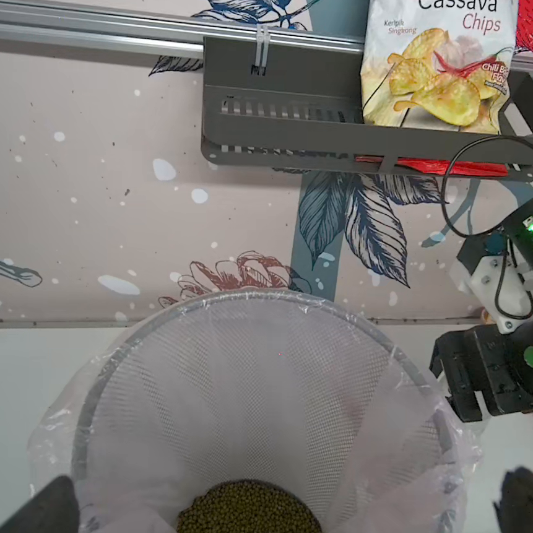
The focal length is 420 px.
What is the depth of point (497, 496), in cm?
52.5
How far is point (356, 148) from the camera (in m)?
0.43
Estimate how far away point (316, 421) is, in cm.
40.0
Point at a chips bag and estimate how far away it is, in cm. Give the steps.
Position in the image: (441, 28)
Endpoints: (370, 8), (516, 23)
Span in pixels = √((516 − 370)² + (23 − 8)²) = 147 px
Actual span ≈ 15.9 cm
Distance from the camera = focal length × actual span ÷ span in pixels = 420 × 15.9 ÷ 147 = 45.4 cm
